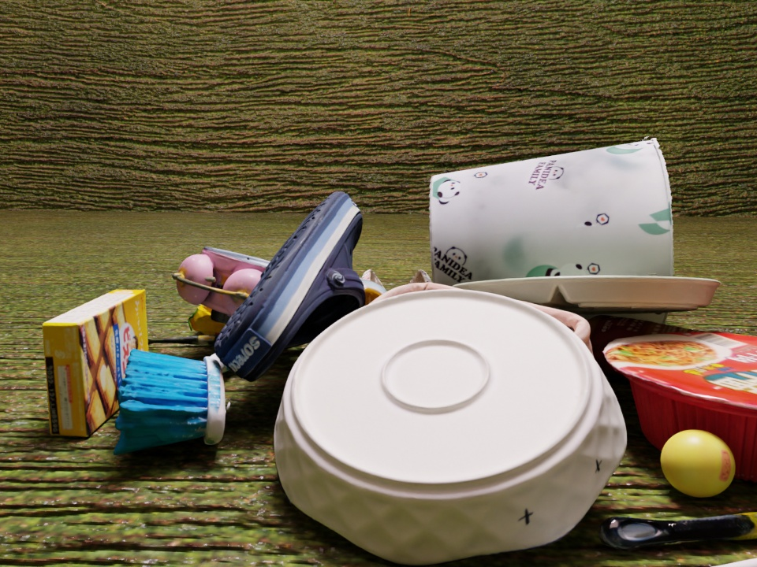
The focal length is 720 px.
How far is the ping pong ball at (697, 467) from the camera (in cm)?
43.9
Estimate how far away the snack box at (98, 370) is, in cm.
58.8
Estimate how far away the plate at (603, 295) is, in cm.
66.5
